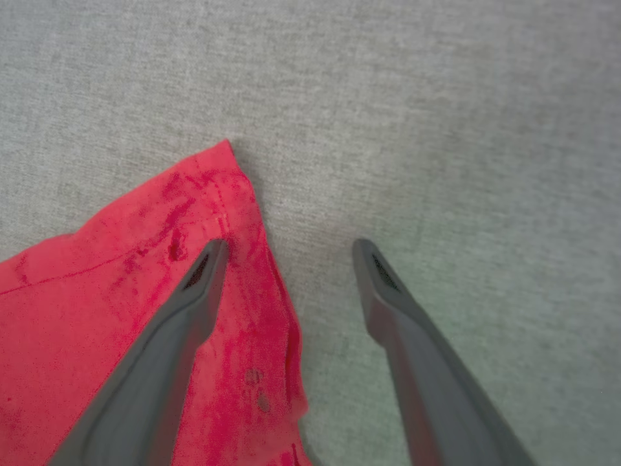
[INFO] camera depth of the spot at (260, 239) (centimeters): 10.8
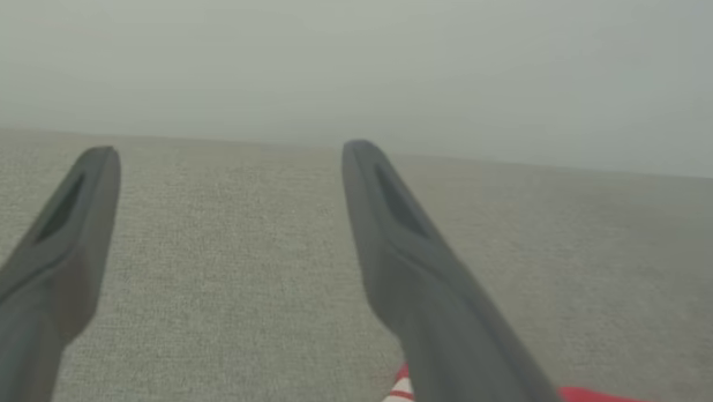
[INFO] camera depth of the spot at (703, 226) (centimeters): 51.5
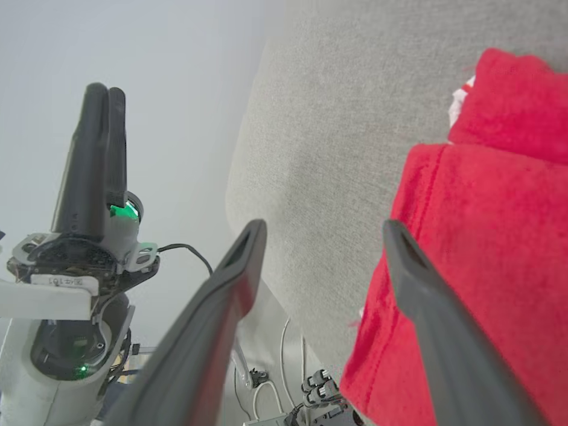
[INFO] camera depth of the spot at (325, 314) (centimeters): 24.7
